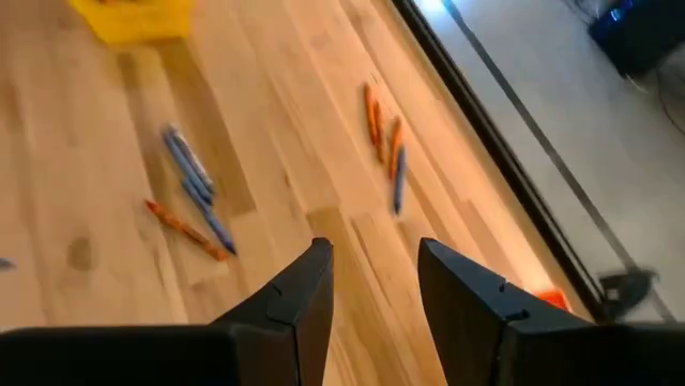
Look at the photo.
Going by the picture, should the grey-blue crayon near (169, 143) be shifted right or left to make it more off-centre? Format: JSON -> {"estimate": "left"}
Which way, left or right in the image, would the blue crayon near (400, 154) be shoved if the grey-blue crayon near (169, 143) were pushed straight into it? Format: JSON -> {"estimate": "right"}
